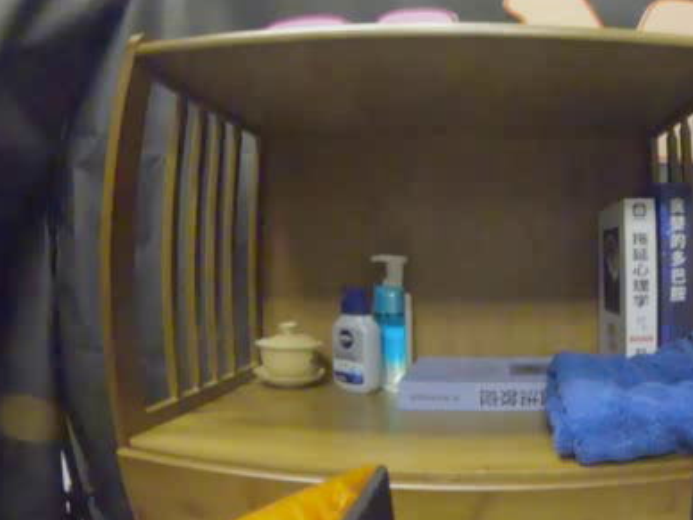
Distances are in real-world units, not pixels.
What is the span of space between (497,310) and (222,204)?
15.22 inches

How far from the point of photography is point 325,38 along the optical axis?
1.493ft

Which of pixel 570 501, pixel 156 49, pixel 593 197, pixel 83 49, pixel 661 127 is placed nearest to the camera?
pixel 570 501

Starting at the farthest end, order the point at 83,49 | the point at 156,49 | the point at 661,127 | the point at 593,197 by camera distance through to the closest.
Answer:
the point at 83,49
the point at 593,197
the point at 661,127
the point at 156,49

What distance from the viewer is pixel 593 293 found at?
0.724 meters

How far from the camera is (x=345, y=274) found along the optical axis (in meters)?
0.803

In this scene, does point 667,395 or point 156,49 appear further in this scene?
point 156,49

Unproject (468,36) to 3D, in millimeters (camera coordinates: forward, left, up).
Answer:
(430, -87, 205)

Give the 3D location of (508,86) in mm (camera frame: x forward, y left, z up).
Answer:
(547, -153, 201)

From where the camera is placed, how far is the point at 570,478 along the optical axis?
0.386 meters

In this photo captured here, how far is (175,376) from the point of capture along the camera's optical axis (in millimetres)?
587

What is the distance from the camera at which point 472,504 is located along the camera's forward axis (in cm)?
39.7

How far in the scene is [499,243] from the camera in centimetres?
75.7

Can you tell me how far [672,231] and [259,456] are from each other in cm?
47.4

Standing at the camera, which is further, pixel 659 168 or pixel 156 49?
pixel 659 168

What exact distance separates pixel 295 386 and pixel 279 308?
144mm

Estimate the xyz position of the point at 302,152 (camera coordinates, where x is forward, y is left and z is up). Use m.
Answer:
(0.826, 0.068, 0.171)

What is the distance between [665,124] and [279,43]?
475mm

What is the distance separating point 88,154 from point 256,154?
0.361 m

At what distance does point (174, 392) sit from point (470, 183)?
48.3cm

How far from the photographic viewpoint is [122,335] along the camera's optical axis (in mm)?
500

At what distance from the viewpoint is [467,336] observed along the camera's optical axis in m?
0.761

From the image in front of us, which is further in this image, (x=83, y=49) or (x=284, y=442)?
(x=83, y=49)
